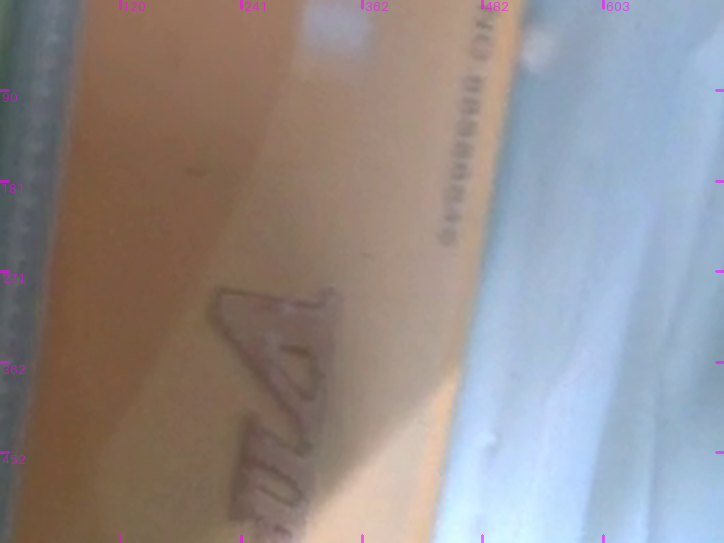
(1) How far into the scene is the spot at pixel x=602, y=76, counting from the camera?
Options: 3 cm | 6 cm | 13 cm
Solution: 13 cm
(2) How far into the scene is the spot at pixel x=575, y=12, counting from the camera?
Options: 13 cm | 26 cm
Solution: 13 cm
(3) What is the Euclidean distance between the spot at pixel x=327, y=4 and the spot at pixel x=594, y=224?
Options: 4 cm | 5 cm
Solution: 5 cm
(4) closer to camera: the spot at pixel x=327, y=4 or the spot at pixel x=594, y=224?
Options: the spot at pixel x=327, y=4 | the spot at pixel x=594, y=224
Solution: the spot at pixel x=327, y=4
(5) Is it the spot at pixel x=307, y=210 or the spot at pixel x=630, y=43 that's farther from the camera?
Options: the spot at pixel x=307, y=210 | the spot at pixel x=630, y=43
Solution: the spot at pixel x=630, y=43
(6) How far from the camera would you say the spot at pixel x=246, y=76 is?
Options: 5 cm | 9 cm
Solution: 9 cm
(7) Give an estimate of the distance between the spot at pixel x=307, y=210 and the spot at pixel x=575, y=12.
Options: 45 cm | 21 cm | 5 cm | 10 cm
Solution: 5 cm
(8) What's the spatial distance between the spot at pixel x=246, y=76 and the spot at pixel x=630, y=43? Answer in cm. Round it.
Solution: 6 cm
